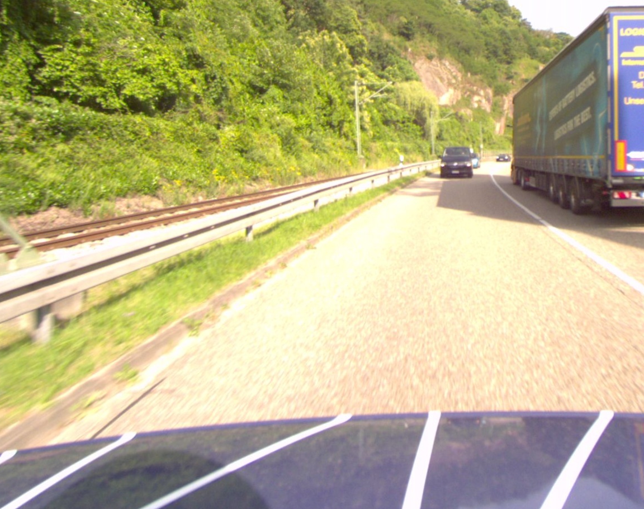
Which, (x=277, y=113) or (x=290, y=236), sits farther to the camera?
(x=277, y=113)

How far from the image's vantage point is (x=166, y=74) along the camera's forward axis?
22.2m

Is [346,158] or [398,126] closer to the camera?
[346,158]

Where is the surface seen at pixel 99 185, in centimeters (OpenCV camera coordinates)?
(-589, -201, 1564)

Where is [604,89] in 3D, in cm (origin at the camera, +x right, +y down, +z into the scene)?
(508, -290, 805)

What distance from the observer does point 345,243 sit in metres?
9.83

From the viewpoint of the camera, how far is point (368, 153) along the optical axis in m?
44.4

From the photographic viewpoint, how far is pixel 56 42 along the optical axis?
19.5m

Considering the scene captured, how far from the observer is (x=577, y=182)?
34.9 feet

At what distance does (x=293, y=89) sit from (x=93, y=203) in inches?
1018

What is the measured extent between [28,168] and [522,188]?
1671 centimetres

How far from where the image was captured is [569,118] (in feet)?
35.3

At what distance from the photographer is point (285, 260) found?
7.87 m

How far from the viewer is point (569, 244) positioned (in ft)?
27.4

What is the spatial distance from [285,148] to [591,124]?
21.8 m

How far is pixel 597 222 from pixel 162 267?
320 inches

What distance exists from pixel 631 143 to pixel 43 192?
1312 cm

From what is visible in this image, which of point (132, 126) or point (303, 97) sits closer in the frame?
point (132, 126)

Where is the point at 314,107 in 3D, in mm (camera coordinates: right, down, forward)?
(-441, -11197, 38757)

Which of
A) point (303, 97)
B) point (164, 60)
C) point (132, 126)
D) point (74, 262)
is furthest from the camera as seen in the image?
point (303, 97)

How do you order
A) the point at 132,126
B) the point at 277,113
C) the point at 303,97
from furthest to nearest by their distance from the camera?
the point at 303,97 > the point at 277,113 > the point at 132,126

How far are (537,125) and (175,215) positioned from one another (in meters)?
11.1

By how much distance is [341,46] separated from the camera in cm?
5408
